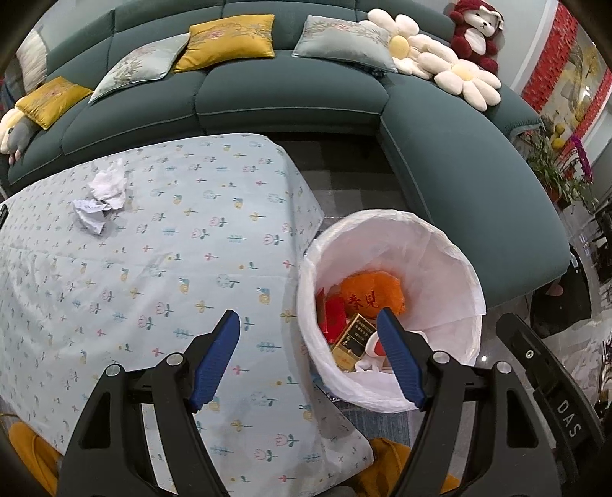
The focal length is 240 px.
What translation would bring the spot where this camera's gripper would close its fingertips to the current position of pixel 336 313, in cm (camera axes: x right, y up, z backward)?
(5.5, -8.4, -28.7)

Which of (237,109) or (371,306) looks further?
(237,109)

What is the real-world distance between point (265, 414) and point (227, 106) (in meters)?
0.82

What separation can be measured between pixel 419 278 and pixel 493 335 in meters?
0.76

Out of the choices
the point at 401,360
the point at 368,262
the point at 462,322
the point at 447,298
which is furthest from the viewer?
the point at 368,262

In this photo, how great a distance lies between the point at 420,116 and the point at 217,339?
2.706 feet

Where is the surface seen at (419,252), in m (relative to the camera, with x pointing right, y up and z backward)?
(0.174, -0.006, -0.338)

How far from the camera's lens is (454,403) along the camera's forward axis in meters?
0.05

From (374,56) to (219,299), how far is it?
3.300 feet

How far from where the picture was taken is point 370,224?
0.992 ft

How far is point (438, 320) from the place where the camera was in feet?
1.06

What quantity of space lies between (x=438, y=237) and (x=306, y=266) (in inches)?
7.87

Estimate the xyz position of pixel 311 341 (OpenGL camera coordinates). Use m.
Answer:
(0.004, -0.085, -0.205)

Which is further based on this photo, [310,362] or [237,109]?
[237,109]

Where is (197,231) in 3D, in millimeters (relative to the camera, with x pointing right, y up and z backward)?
(-144, 23, -286)

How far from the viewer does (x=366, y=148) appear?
1.11 metres

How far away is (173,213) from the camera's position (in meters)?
0.29

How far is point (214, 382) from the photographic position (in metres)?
0.08

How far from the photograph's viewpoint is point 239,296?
251 mm

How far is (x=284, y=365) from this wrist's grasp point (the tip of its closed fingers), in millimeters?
126

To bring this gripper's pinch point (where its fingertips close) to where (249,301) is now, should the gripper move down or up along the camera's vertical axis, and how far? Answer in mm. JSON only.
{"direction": "down", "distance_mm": 23}

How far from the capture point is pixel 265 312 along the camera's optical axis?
0.806 feet

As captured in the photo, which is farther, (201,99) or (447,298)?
(201,99)

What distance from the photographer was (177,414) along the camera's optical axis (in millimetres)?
48

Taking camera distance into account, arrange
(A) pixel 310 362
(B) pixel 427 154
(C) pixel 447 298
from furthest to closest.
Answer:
1. (B) pixel 427 154
2. (C) pixel 447 298
3. (A) pixel 310 362

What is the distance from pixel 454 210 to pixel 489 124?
0.74 meters

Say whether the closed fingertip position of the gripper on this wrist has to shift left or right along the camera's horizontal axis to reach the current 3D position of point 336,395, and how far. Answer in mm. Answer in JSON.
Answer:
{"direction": "right", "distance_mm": 28}
